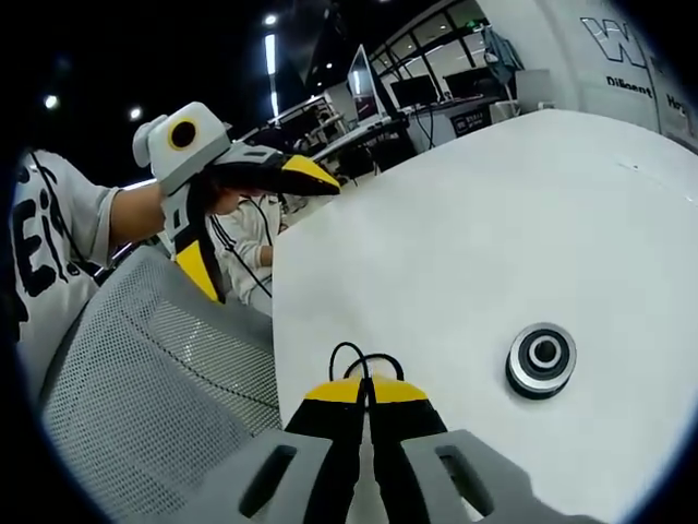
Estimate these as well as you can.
Please give distance of the spot at pixel [202, 241] from the spot at pixel [500, 334]. Use metres.

0.209

Please give distance of the spot at pixel [421, 320] from the spot at pixel [546, 227]. Use metres.

0.156

Please give distance of the spot at pixel [290, 94] from the spot at pixel [311, 337]. Use metres.

5.355

So how far away from us is the spot at pixel [290, 94] in this picture in metres?

3.727

Out of the spot at pixel [421, 320] and the spot at pixel [311, 337], which is closer in?

spot at pixel [421, 320]

